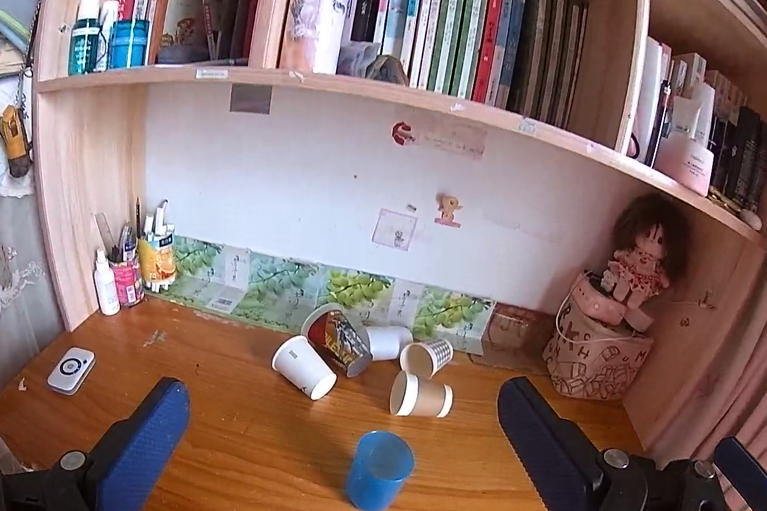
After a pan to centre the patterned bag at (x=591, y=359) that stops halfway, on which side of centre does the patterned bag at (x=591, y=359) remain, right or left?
right
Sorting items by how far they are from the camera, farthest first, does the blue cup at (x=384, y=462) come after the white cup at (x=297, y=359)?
yes
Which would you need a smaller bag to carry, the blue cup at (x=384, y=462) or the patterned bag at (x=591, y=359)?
the blue cup
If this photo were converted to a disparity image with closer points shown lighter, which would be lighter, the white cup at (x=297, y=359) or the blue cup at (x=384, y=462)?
the blue cup
